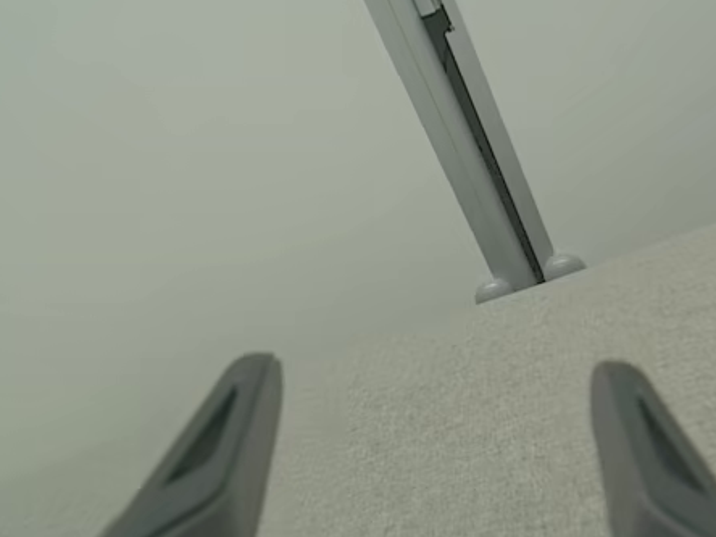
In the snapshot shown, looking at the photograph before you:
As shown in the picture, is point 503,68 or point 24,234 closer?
point 503,68

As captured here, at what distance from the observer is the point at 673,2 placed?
24.30 inches

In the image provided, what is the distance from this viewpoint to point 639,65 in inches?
25.33

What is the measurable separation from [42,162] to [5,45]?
0.349ft

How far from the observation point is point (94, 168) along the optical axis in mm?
786

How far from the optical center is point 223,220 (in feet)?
2.566

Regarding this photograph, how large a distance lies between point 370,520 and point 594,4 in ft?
1.579

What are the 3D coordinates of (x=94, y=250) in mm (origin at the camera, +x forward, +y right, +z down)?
(827, -261, -17)

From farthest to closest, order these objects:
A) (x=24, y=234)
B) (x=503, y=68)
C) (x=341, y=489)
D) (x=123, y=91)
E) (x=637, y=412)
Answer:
1. (x=24, y=234)
2. (x=123, y=91)
3. (x=503, y=68)
4. (x=341, y=489)
5. (x=637, y=412)

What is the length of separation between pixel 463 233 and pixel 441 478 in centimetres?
44.4

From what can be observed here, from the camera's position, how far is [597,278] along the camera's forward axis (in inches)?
16.85

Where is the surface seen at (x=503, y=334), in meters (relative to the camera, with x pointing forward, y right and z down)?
(0.411, 0.077, 0.034)

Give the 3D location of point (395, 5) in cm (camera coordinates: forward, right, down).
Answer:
(66.6, 3.3, -21.5)

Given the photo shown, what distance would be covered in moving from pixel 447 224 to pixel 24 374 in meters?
0.518

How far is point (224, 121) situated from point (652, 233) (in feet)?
1.311

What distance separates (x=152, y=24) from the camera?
71.4 centimetres

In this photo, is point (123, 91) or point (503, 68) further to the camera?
point (123, 91)

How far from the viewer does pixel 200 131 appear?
748mm

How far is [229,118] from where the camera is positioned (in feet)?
2.416

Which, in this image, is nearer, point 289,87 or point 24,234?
point 289,87

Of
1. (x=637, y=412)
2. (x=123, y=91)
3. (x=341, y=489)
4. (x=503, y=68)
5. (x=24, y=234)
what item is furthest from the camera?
(x=24, y=234)

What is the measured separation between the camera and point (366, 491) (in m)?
0.336

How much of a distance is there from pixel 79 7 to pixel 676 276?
565 mm
